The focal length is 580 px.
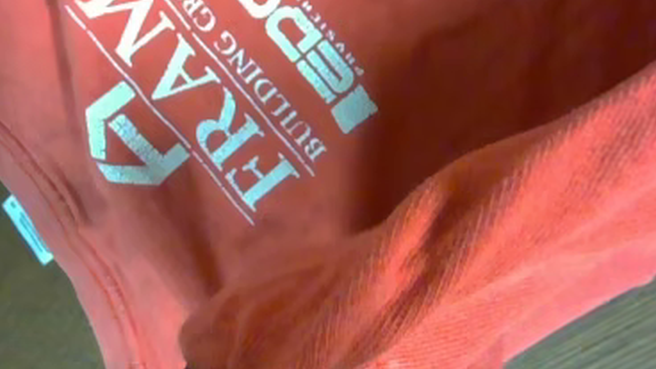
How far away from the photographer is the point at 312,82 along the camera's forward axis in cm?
19.6

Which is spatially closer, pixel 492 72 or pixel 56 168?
pixel 492 72

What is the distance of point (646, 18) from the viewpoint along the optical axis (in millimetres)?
171

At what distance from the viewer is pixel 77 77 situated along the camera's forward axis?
7.80 inches

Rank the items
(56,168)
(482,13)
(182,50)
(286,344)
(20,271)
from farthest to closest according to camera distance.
(20,271) → (56,168) → (182,50) → (482,13) → (286,344)

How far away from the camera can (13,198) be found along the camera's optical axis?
237 mm

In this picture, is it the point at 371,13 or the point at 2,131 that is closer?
the point at 371,13

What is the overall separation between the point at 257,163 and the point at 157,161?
37 mm

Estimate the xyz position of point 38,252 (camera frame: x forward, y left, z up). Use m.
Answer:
(0.241, 0.128, -0.030)

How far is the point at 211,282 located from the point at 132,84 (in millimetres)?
80

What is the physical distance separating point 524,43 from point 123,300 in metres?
0.177

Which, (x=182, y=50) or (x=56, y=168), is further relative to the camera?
(x=56, y=168)

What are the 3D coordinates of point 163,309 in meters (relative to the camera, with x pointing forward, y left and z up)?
(0.228, 0.067, -0.050)

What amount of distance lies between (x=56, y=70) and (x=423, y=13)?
140mm

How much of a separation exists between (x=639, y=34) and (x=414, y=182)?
74 millimetres

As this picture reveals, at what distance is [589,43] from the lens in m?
0.176

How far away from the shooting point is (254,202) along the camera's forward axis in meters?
0.210

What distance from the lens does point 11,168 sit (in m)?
0.231

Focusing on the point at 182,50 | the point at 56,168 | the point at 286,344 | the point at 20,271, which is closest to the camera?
the point at 286,344

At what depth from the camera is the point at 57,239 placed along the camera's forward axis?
0.233m

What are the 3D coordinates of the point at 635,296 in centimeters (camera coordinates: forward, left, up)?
(19.5, -9.4, -3.5)

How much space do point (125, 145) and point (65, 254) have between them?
67mm

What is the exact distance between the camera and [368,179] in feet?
0.654
